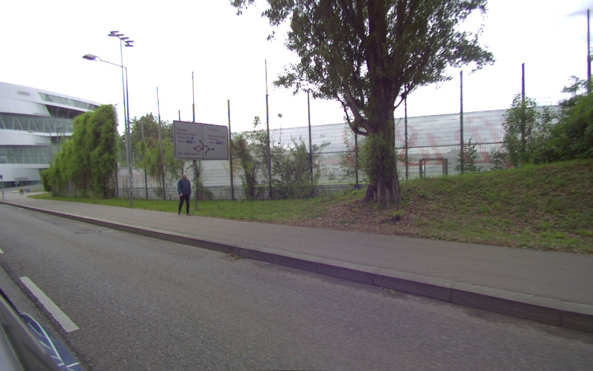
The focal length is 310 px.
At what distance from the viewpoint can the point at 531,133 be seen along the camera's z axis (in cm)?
1254

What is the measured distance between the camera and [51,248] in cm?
769

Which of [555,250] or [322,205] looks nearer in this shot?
[555,250]

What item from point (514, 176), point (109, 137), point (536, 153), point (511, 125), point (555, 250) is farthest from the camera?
point (109, 137)

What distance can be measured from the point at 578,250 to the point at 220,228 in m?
7.98

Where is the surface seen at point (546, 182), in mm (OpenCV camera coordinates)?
(6886, -52, 8337)

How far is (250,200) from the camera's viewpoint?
1762cm

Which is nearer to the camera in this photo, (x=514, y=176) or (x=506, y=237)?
(x=506, y=237)

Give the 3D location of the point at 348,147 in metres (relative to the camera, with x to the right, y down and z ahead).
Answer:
(3.02, -1.92, 16.58)

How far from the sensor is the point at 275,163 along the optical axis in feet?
58.2

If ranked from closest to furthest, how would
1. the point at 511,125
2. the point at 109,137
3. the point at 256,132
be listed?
the point at 511,125, the point at 256,132, the point at 109,137

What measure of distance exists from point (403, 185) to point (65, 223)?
13.8 meters

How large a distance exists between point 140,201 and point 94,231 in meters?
10.6

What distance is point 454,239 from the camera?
6.59 metres

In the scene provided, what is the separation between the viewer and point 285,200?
14299 millimetres

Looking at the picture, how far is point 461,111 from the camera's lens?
14.8 m

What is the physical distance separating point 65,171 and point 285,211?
3292 centimetres

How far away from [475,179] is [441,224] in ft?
10.3

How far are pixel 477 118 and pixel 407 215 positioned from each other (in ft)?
29.6

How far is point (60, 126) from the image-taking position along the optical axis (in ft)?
115

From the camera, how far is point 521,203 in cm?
808

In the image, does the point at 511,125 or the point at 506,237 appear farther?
the point at 511,125

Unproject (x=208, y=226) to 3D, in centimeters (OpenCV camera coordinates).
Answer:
(-264, 128, 971)
